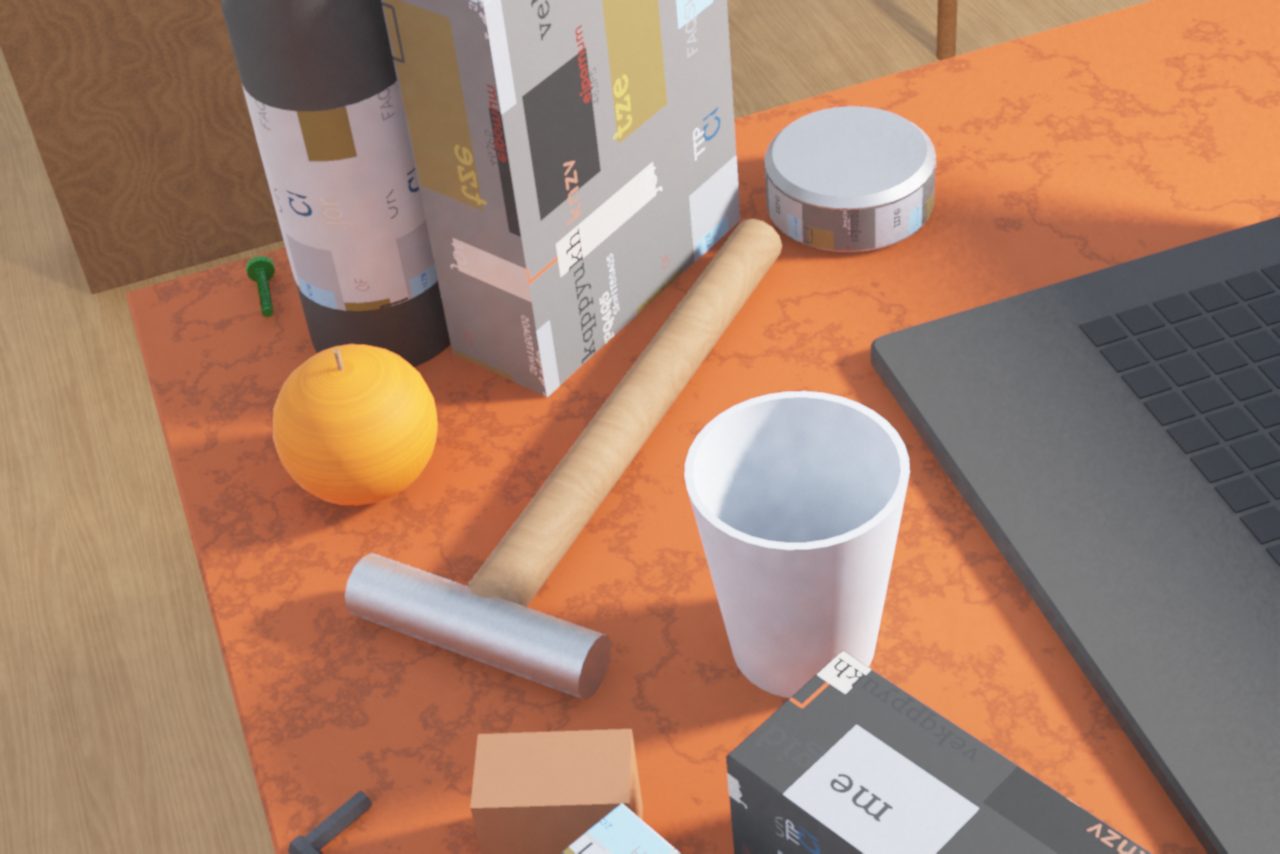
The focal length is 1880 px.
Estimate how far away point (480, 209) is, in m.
0.818
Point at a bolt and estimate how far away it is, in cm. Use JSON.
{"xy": [261, 276], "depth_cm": 94.6}
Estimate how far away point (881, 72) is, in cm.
271.2
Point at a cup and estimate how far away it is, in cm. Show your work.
Pixel: (798, 496)
Opposite edges: (709, 565), (901, 512)
Span in the image = √((901 - 709)² + (565 - 512)²) = 199 px
Actual span ≈ 7.4 cm
Depth = focal length · actual span / span in the image = 1880 · 7.4 / 199 = 69.9 cm
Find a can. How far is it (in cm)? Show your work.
Pixel: (850, 179)
Opposite edges: (765, 180), (934, 180)
Span in the image = 934 - 765 = 169 px
Actual span ≈ 8.3 cm
Depth = focal length · actual span / span in the image = 1880 · 8.3 / 169 = 92.3 cm
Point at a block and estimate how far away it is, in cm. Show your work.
Pixel: (550, 787)
Opposite edges: (472, 795), (639, 789)
Span in the image = √((639 - 472)² + (795 - 789)²) = 167 px
Actual span ≈ 5.9 cm
Depth = focal length · actual span / span in the image = 1880 · 5.9 / 167 = 66.4 cm
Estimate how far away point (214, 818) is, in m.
1.857
